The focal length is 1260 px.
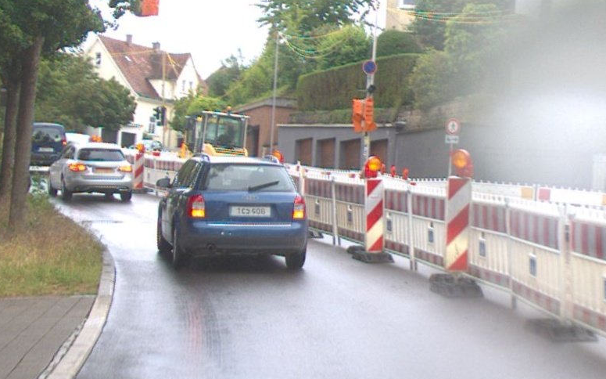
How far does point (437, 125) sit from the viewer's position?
3811 cm

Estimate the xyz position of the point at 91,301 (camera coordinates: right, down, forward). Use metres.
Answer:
(-2.05, 1.04, 12.78)

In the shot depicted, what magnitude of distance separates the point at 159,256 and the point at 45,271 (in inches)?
151

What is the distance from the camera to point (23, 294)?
1358 centimetres

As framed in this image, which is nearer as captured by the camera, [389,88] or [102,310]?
[102,310]

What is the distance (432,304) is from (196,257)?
4300mm

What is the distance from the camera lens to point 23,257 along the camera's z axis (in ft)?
50.4

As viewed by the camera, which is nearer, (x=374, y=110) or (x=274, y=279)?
(x=274, y=279)

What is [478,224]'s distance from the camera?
1445 cm

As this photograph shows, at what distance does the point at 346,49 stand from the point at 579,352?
4247 centimetres

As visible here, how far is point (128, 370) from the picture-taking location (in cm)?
903

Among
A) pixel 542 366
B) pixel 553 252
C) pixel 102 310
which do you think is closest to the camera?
pixel 542 366

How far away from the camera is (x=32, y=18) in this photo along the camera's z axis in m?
16.5

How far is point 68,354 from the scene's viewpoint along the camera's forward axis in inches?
372

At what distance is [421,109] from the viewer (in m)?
39.3

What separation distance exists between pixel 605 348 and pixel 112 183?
79.6 ft

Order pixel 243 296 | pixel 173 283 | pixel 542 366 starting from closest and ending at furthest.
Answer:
pixel 542 366, pixel 243 296, pixel 173 283

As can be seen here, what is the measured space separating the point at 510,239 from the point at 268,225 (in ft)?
12.5

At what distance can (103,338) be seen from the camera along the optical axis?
1063cm

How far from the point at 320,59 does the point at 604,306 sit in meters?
43.6

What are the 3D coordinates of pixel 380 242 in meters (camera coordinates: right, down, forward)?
(1.13, 0.73, 18.52)

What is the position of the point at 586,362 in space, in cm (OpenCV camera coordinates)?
(215, 125, 945)

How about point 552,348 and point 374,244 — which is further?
point 374,244
